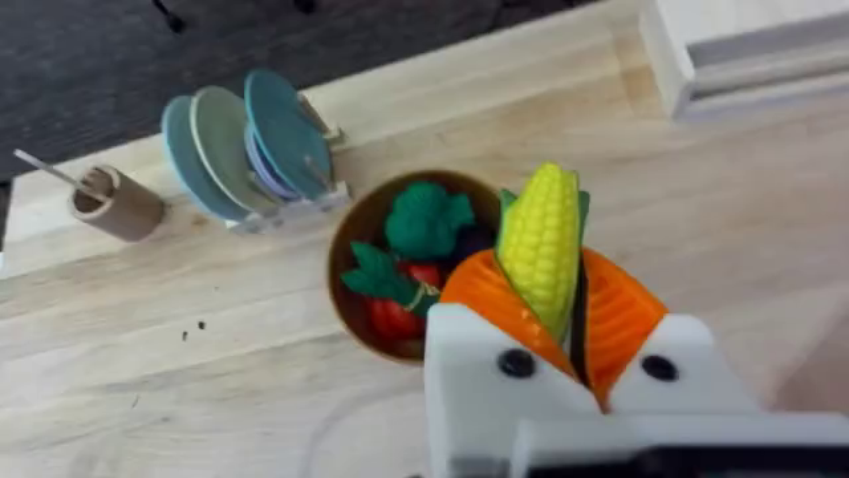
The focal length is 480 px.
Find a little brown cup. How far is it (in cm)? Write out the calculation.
Position in the image: (118, 203)
Opposite edges: (102, 229), (133, 180)
Size in pixels = √((133 - 102)² + (229 - 180)²) = 58 px
Physical size ≈ 5.5 cm
Distance from the camera = focal length · physical size / size in pixels = 480 · 5.5 / 58 = 45.5 cm
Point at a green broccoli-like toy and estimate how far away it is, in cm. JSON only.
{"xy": [427, 221], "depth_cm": 32.6}
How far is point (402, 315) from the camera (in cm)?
35.5
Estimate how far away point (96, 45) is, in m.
2.039
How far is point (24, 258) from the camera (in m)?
0.531
